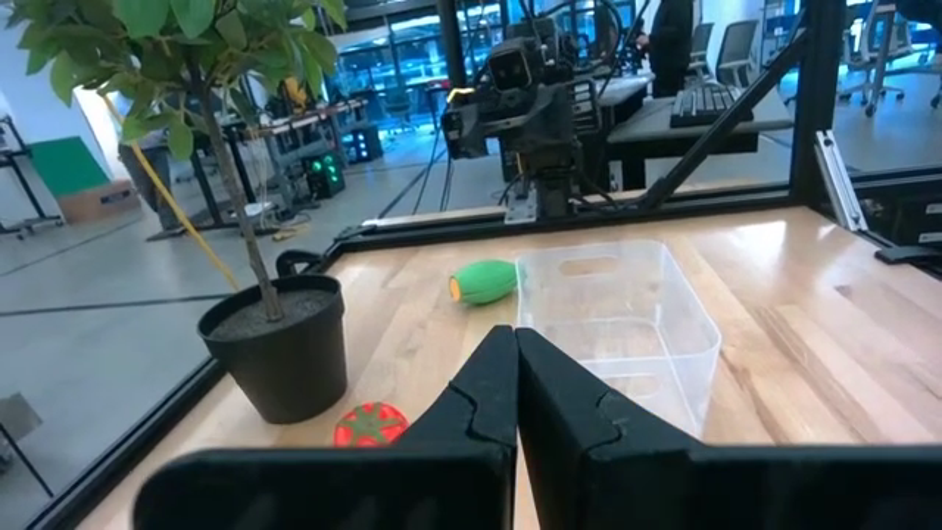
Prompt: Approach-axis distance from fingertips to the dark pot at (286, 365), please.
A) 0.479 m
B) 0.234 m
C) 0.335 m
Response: B

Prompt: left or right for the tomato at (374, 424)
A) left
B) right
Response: A

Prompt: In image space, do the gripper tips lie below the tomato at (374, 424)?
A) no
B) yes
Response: A

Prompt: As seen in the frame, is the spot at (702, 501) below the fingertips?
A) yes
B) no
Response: A

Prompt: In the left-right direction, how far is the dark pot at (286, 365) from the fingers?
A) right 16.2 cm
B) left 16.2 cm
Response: B

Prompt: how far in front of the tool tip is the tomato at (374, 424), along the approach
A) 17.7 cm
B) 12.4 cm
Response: A

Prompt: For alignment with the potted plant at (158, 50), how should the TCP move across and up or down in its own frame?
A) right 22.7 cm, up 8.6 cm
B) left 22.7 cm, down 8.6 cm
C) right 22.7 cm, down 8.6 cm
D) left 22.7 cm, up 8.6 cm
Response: D

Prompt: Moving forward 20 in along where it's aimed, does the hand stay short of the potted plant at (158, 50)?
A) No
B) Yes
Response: A

